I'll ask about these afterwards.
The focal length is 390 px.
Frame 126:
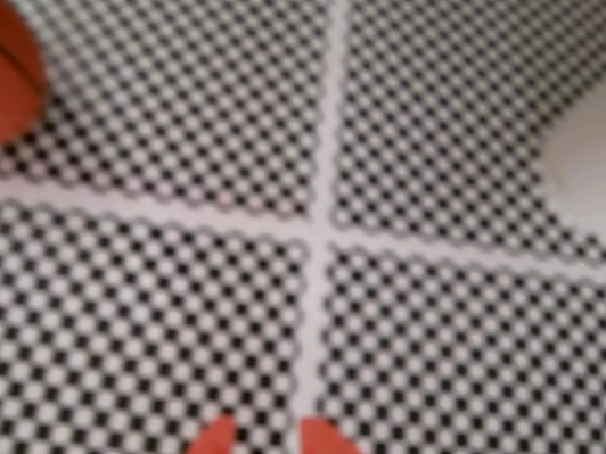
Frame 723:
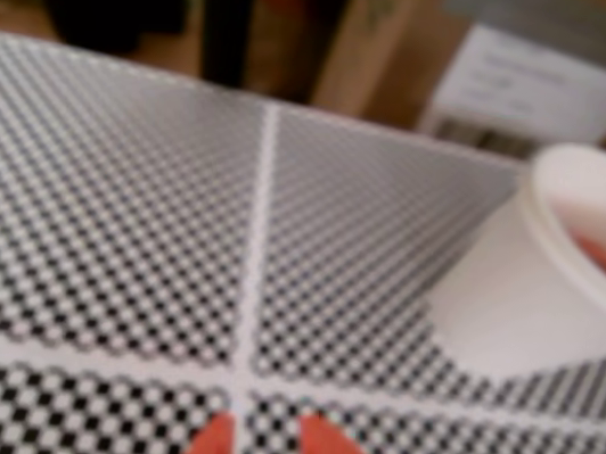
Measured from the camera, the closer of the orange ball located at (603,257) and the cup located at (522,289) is the cup.
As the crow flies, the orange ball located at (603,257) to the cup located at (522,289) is 2.7 inches.
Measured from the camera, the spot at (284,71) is 37.4 inches away.
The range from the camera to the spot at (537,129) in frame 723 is 18.1 inches.
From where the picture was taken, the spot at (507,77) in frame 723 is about 16.2 inches away.
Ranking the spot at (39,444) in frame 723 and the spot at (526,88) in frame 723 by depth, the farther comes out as the spot at (526,88) in frame 723.
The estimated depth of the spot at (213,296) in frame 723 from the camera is 7.5 inches.
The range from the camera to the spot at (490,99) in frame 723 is 16.9 inches.
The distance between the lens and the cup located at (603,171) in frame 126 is 6.4 inches.
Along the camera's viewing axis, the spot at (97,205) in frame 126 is 6.0 inches out.
